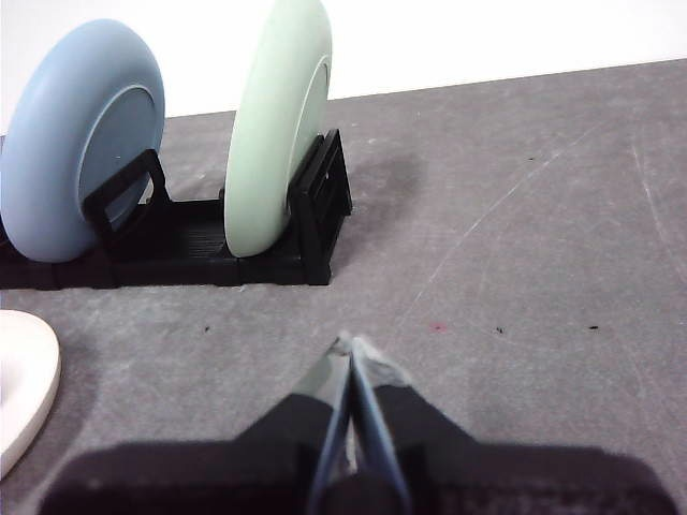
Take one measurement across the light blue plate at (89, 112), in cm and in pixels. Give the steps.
True size ~ 17.7 cm
Edge pixels: (10, 239), (142, 42)
Size in pixels = sqrt((142 - 10)**2 + (239 - 42)**2) = 237 px
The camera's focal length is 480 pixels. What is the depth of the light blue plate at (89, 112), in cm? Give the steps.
Distance from the camera = focal length * true size / size in pixels = 480 * 17.7 / 237 = 35.8 cm
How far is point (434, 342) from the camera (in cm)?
29.6
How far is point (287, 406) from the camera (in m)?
0.091
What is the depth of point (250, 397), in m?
0.283
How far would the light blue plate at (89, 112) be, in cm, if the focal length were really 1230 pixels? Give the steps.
Distance from the camera = focal length * true size / size in pixels = 1230 * 17.7 / 237 = 91.9 cm
